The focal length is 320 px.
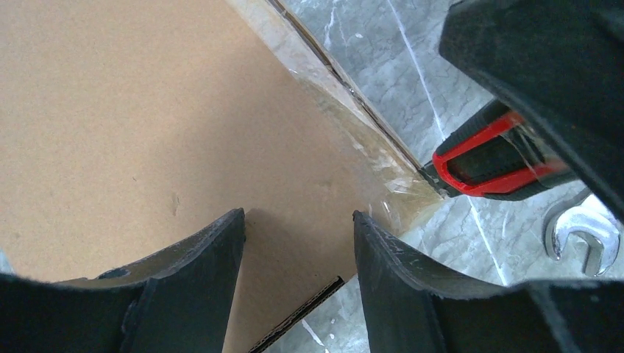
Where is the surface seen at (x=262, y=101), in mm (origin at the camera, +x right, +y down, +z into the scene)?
(-25, -40, 165)

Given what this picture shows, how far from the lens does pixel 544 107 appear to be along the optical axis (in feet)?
0.219

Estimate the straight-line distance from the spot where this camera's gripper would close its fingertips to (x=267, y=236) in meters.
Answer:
0.019

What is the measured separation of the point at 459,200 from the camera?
0.219 m

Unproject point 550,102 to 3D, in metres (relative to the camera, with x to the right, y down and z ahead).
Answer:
(0.050, -0.016, 0.065)

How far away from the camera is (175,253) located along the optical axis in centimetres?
9.1

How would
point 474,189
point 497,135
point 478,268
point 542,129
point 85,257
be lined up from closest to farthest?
1. point 542,129
2. point 497,135
3. point 474,189
4. point 85,257
5. point 478,268

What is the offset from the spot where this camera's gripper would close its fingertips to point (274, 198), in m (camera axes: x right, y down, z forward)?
(-0.012, -0.008, 0.007)

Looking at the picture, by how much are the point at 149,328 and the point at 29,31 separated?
198 millimetres

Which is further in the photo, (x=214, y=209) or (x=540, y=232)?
(x=540, y=232)

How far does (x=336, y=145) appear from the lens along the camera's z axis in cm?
16.4

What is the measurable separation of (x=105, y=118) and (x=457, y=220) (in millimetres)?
221

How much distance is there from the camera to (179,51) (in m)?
0.169

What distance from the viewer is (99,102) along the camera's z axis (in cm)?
16.3

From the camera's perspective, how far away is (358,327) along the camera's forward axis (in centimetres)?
20.2

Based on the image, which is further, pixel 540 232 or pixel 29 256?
pixel 540 232

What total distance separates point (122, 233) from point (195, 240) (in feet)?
0.240

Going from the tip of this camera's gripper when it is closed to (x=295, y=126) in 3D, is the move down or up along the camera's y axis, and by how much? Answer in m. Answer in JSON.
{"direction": "up", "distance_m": 0.044}

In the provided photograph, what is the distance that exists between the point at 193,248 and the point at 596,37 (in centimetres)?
10.3

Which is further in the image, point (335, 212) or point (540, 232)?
point (540, 232)

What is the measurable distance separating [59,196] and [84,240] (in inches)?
1.01

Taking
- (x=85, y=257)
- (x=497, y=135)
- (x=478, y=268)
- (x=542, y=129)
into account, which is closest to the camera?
(x=542, y=129)

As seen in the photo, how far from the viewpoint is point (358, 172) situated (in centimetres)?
16.3

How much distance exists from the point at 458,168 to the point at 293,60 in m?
0.100

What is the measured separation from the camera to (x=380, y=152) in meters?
0.167

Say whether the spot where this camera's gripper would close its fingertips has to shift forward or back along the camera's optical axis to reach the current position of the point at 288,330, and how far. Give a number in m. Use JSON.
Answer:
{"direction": "forward", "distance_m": 0.052}

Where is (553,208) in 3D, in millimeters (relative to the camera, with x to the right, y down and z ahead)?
(168, 21, 218)
